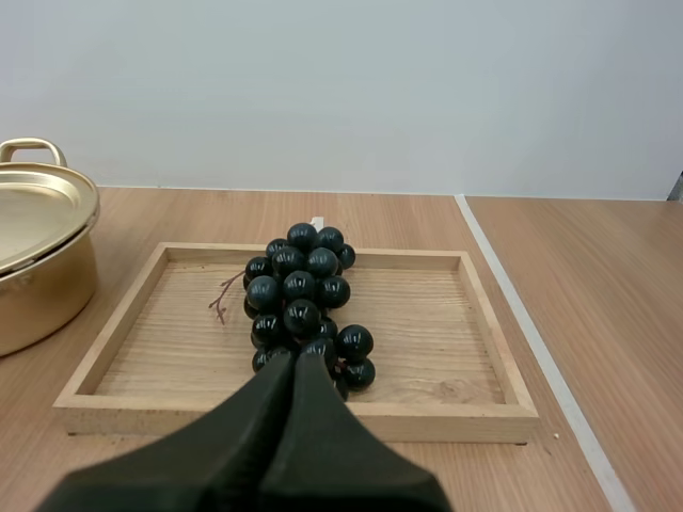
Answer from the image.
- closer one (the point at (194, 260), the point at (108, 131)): The point at (194, 260).
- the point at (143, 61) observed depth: 40.1 centimetres.
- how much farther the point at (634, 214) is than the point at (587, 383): 19.6 centimetres.
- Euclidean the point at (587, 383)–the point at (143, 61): 47.0 centimetres.
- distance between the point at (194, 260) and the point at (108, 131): 21.2 centimetres.
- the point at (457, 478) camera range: 21.7 centimetres.
